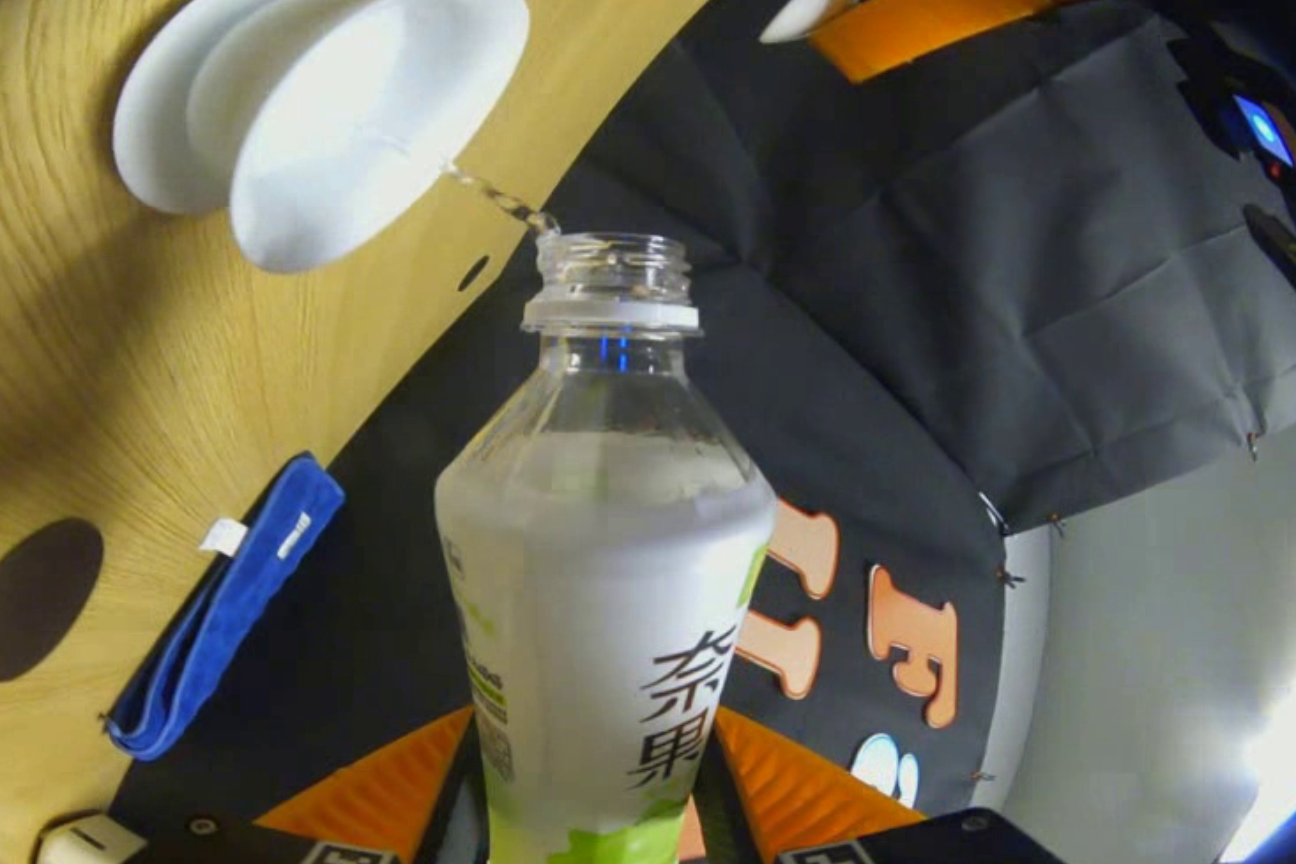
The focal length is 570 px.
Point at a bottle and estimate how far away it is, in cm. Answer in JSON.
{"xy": [607, 502], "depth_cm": 7.5}
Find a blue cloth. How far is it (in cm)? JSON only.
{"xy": [175, 682], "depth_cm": 31.6}
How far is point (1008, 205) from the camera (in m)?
0.60
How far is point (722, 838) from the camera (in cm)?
8.4
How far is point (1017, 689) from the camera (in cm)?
114.4
